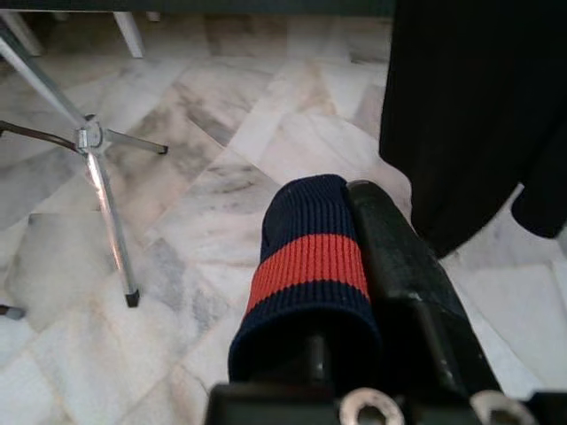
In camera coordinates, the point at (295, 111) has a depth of 43 in.
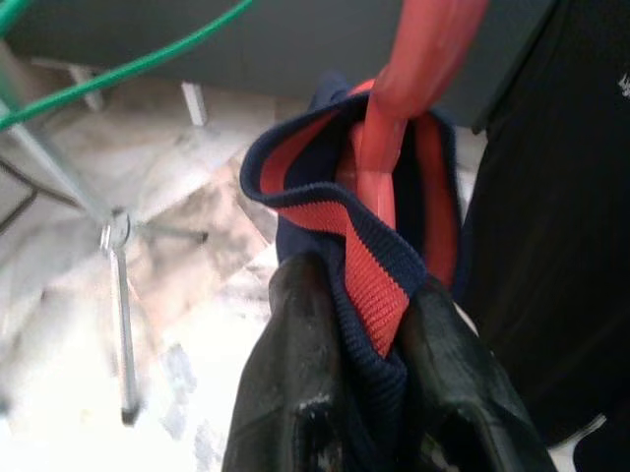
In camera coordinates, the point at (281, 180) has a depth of 4 in.
